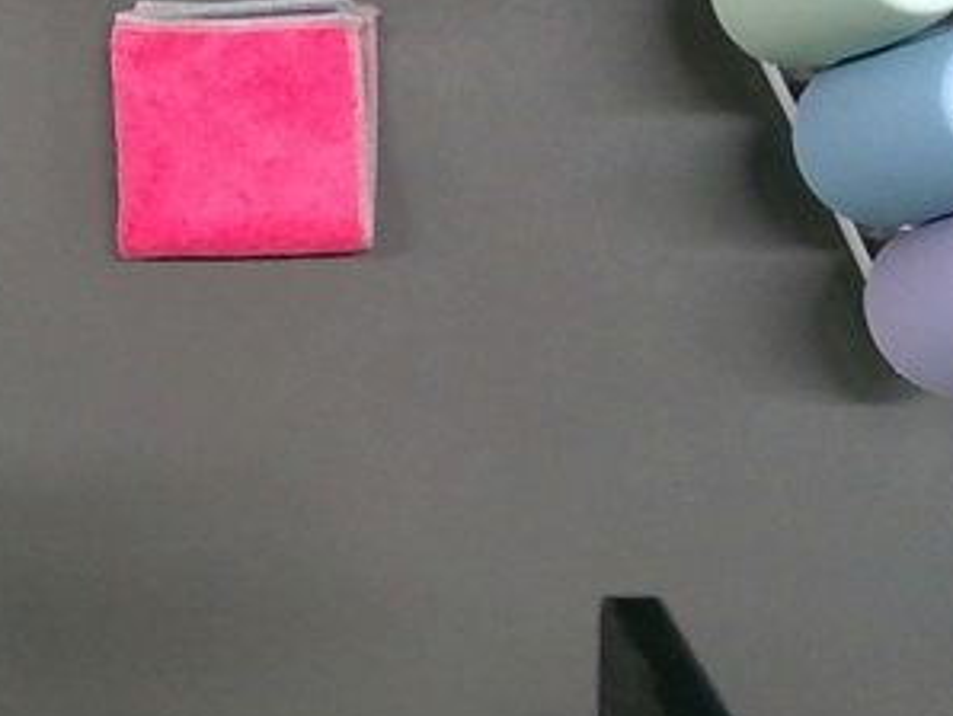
Is the pink cloth seen at <244, 100> narrow enough to fit between fingers that open to 60 millimetres? Answer yes or no.
=> no
Move the pink cloth seen at <244, 100>, not the camera: which way, horizontally, gets it centred in the image?
=> right
